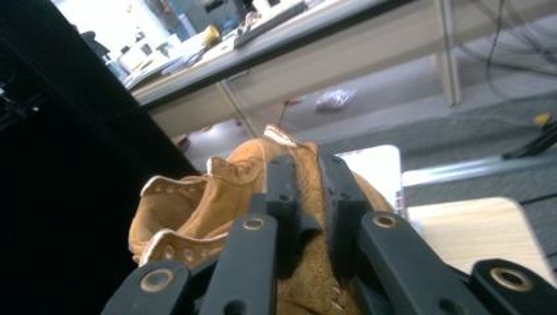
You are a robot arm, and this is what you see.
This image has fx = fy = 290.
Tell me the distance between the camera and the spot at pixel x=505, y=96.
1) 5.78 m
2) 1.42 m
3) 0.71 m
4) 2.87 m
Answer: 2
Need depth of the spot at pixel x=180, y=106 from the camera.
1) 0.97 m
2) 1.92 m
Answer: 2
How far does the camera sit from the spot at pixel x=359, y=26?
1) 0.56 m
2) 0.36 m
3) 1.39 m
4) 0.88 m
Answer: 3
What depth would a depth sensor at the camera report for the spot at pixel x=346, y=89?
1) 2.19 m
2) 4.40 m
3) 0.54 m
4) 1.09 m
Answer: 1
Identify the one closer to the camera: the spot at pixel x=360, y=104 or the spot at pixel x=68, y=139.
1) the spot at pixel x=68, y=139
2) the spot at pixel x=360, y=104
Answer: 1
